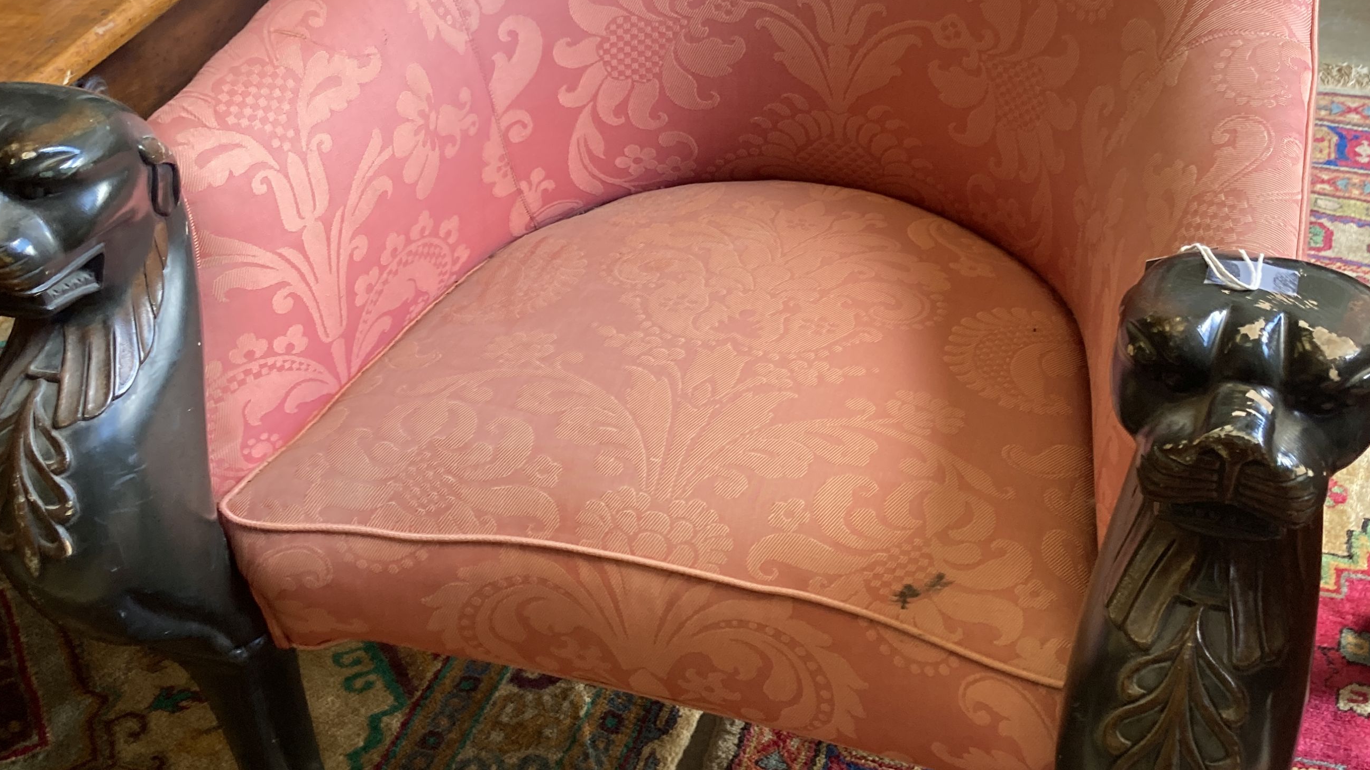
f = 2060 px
The depth of the upholstered seat cushion seen at x=720, y=473 is 1.34 m.
Comparing the carved leopard head arm terminal seen at x=1249, y=388 with the point at x=48, y=210, the object at greater depth is the point at x=48, y=210.
The distance from the carved leopard head arm terminal seen at x=1249, y=388 to the dark wood chair leg seen at x=1192, y=667 is 0.16 m.
The z-distance from the camera to the dark wood chair leg seen at x=1192, y=667 is 1.12 m.
The distance of the point at x=613, y=501 from the upholstered seat cushion seen at x=720, y=473 is about 0.07 m.
The estimated depth of the point at x=679, y=152 from the camera is 1.66 m.
